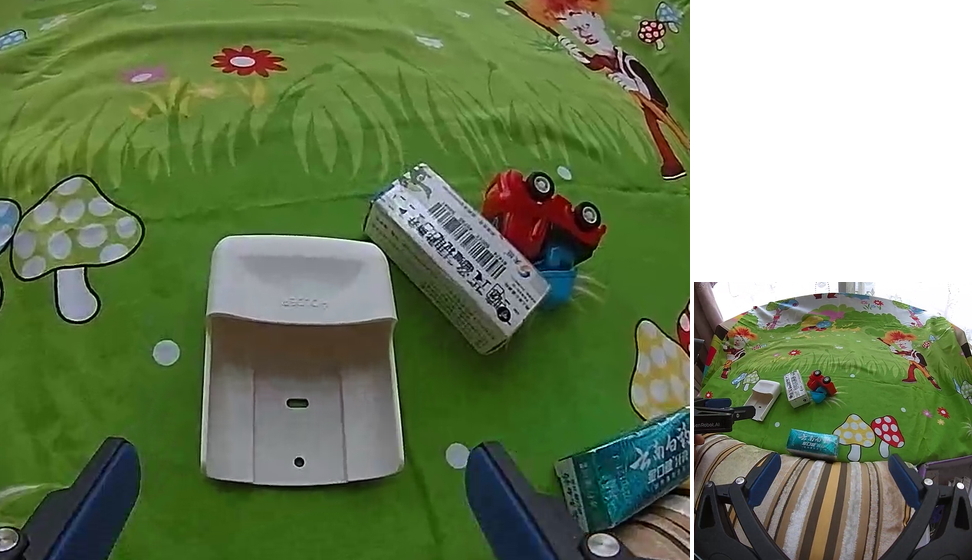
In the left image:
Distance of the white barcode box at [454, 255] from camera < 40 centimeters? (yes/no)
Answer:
yes
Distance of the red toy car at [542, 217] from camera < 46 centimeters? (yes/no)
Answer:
yes
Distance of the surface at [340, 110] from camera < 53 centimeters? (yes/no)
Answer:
yes
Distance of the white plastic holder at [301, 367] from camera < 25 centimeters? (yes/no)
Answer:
yes
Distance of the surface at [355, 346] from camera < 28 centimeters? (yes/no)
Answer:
yes
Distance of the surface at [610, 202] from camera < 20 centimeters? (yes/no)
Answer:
no
